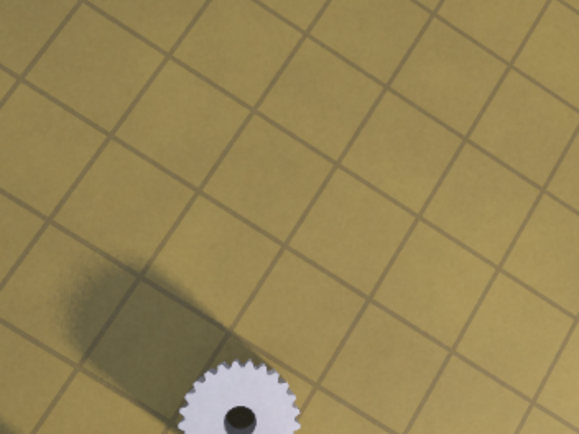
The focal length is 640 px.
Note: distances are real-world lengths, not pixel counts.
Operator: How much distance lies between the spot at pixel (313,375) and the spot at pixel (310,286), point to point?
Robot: Roughly 1.2 inches.
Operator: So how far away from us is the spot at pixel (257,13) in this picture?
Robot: Roughly 9.5 inches.
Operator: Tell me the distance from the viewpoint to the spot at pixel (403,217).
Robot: Roughly 9.1 inches.
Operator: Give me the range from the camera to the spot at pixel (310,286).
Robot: Roughly 8.9 inches.
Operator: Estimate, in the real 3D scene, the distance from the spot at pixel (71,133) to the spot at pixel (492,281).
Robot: Roughly 6.3 inches.
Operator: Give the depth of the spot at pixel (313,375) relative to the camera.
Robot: Roughly 8.6 inches.
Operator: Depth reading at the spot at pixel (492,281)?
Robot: Roughly 9.0 inches.
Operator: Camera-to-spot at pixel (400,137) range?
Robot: Roughly 9.3 inches.
